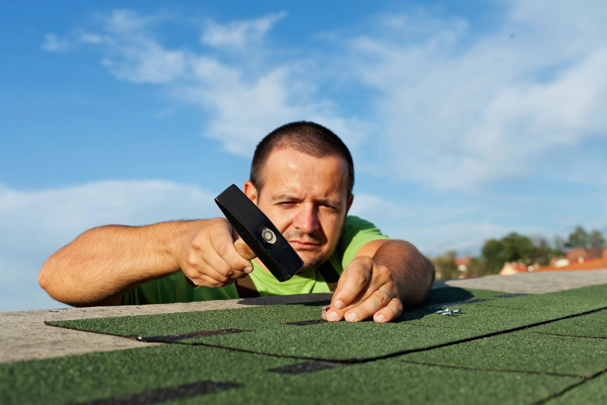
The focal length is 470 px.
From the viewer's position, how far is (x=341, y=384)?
1145 mm

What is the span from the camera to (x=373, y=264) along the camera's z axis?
2.28m

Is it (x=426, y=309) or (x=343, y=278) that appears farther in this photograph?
(x=426, y=309)

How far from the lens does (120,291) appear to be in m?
2.97

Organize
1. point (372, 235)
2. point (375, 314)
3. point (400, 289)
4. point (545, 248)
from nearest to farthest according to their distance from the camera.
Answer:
point (375, 314) → point (400, 289) → point (372, 235) → point (545, 248)

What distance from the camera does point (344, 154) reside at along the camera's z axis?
3.88 m

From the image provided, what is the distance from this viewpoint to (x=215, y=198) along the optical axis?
7.06 feet

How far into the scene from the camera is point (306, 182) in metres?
3.48

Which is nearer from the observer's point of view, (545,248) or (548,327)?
(548,327)

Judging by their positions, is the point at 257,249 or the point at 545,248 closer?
the point at 257,249

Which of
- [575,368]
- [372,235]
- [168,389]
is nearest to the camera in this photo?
[168,389]

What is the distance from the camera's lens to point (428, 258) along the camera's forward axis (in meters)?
3.59

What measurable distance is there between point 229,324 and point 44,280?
1.64 meters

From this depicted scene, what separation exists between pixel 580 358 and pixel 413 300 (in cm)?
139

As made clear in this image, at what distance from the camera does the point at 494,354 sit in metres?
1.54

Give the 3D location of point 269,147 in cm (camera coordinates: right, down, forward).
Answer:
(-27, -45, 384)

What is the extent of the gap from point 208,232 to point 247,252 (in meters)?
0.23

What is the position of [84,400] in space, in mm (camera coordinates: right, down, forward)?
(-479, 433, 1029)

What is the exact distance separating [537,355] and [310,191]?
2139 mm

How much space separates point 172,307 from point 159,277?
35 centimetres

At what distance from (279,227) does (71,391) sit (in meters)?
2.50

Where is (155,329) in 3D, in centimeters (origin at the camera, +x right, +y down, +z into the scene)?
(-57, 49, 182)

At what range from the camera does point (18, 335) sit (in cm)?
167
